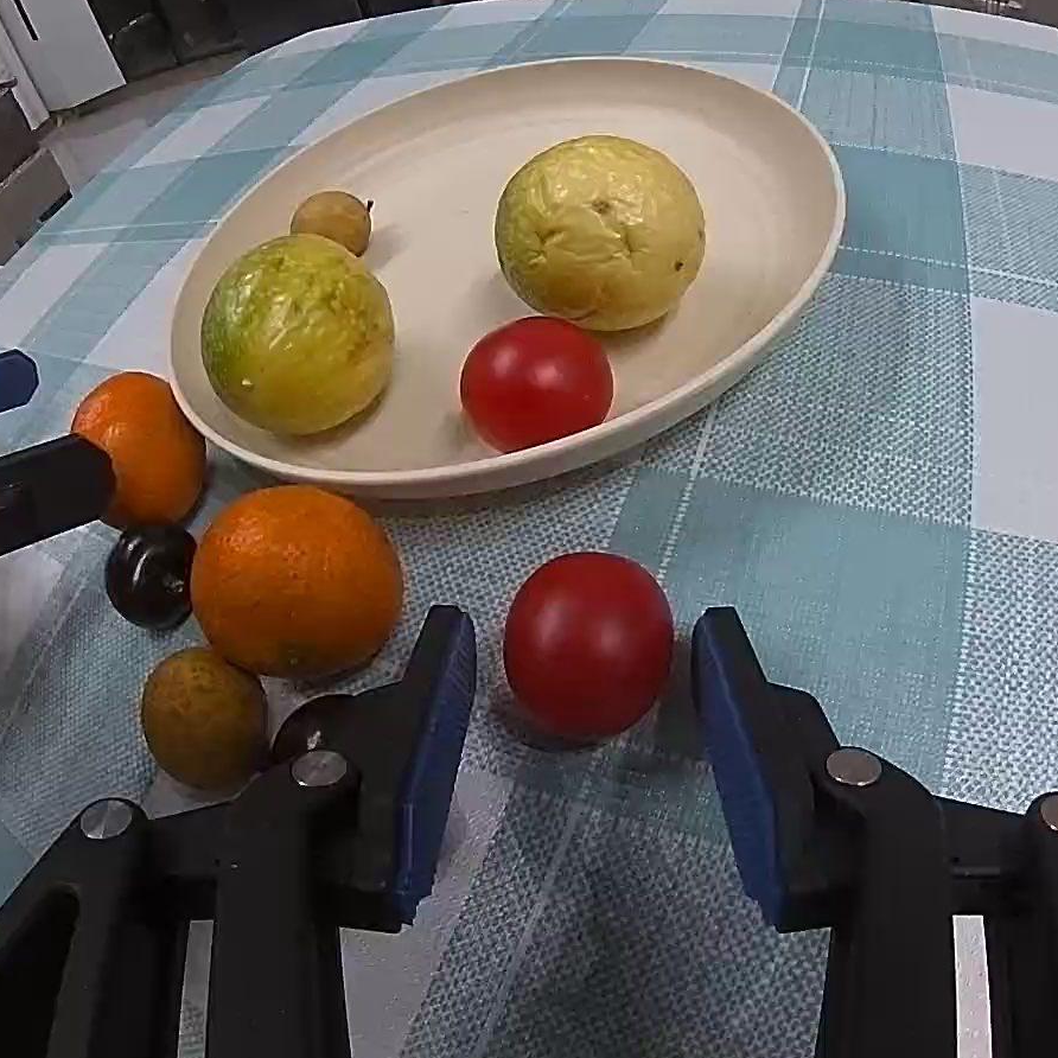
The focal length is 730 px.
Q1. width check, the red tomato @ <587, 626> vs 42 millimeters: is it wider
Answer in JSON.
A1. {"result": false}

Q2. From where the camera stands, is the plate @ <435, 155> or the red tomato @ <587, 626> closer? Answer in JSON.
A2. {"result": "red tomato"}

